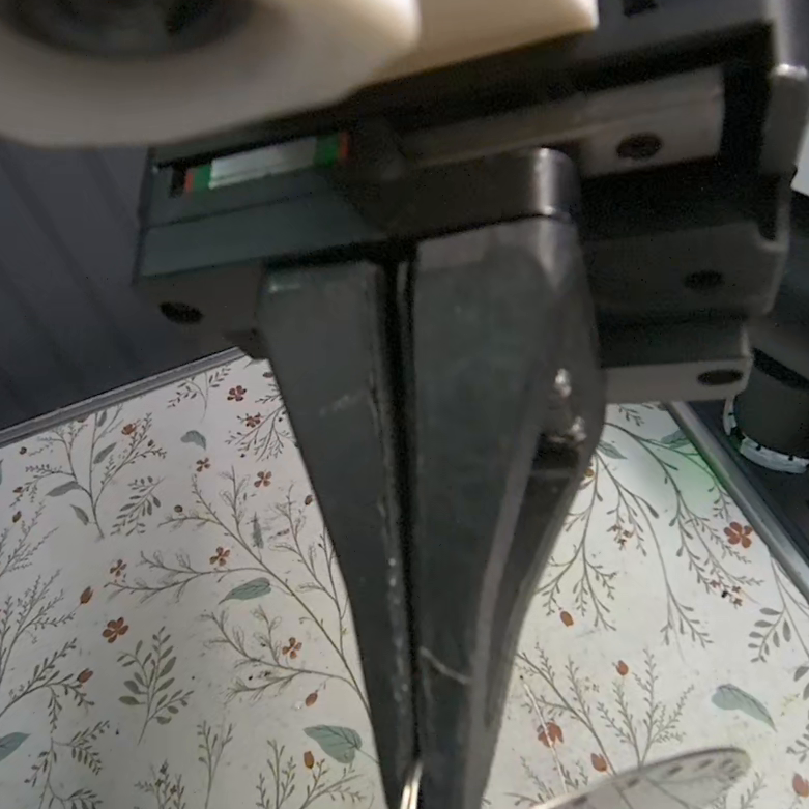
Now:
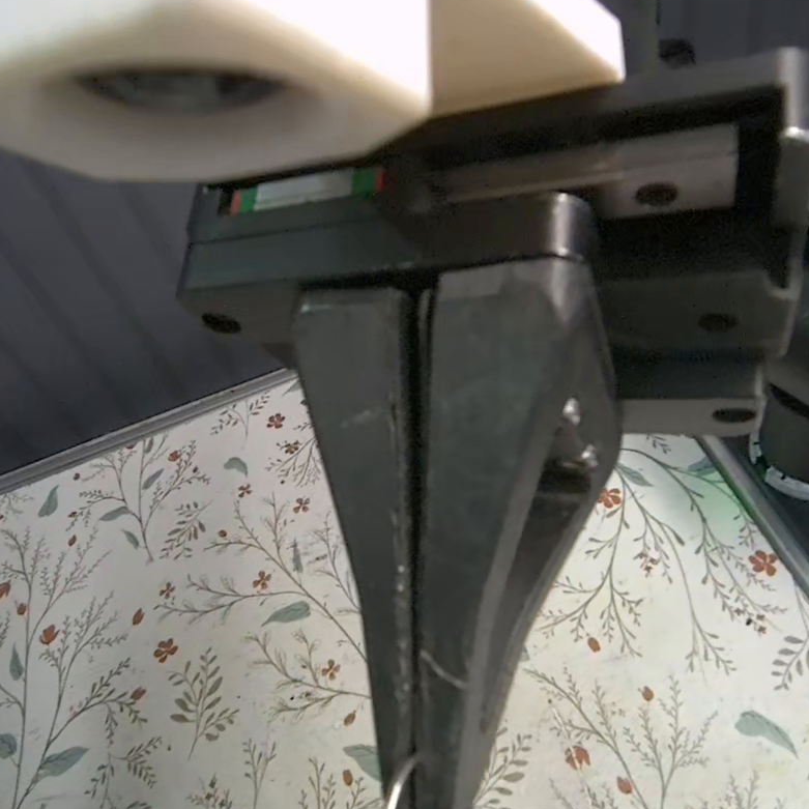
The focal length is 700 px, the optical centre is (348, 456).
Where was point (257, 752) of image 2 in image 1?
[212, 735]
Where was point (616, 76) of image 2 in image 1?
moved
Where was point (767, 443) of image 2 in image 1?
[741, 413]
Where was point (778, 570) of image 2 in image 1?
[753, 541]
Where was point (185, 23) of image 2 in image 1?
moved
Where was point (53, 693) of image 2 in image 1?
out of view
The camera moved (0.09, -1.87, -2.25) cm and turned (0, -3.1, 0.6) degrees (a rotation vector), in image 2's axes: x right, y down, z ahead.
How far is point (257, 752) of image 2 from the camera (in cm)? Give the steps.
In image 1: (212, 735)
Lens distortion: small, but non-square pixels can throw off triangulation
Estimated depth ≈ 42.0 cm
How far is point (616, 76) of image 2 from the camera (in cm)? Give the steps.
In image 1: it moved, so can't triangulate
Estimated depth ≈ 9.6 cm
